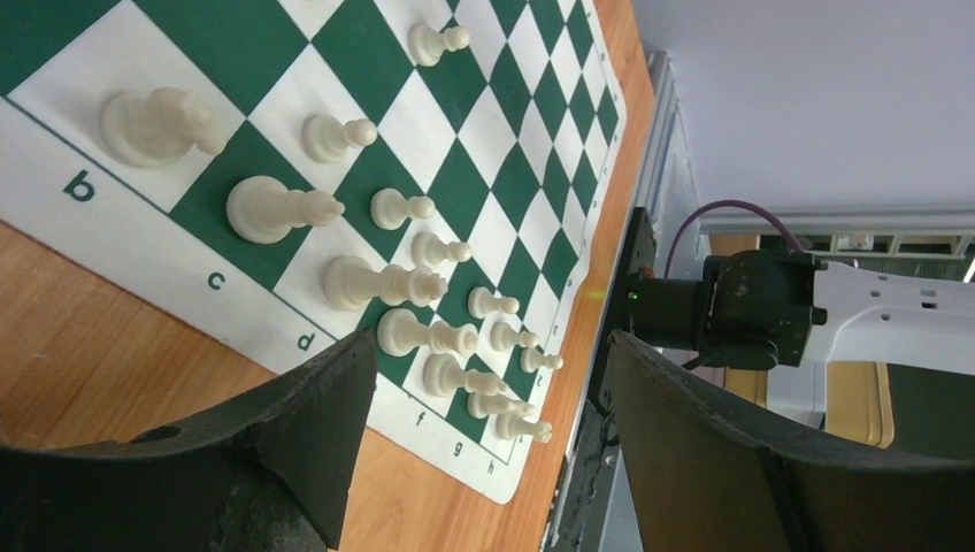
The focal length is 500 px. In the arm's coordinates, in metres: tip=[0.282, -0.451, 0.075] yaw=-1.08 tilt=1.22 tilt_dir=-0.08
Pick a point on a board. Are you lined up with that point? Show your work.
Board: pixel (499, 121)
Spot straight below the gripper: (353, 328)
Gap right in the image ≈ 0.093 m
Gap up in the image ≈ 0.104 m
Image right, in the arm's axes = (cos(yaw), sin(yaw)) = (cos(-1.08), sin(-1.08)) = (0.471, -0.882)
Image up, in the arm's axes = (-sin(yaw), cos(yaw)) = (0.882, 0.471)
Move = gap right × image right + gap up × image up = 0.093 × (0.471, -0.882) + 0.104 × (0.882, 0.471) = (0.136, -0.033) m
Goal = tip + move = (0.282, -0.451) + (0.136, -0.033) = (0.418, -0.484) m
Length of the move = √(0.136² + (-0.033)²) = 0.140 m
Lined up (within 0.02 m)? 0.140 ≥ 0.02, so no
